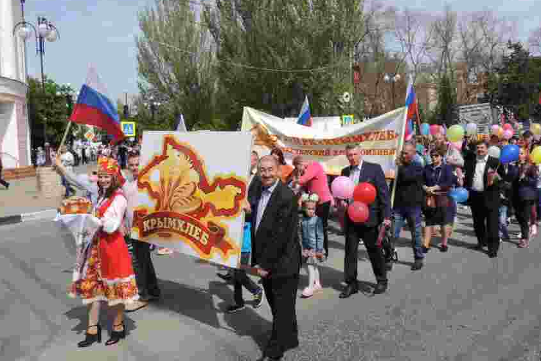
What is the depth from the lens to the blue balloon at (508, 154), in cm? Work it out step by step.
Opposite edges: (500, 153), (520, 153)
True size parallel to the image plane ≈ 29.7 cm
Apparent size = 520 - 500 = 20 px
Focal length ≈ 490 px
Depth = focal length × true size / apparent size = 490 × 29.7 / 20 = 727.6 cm
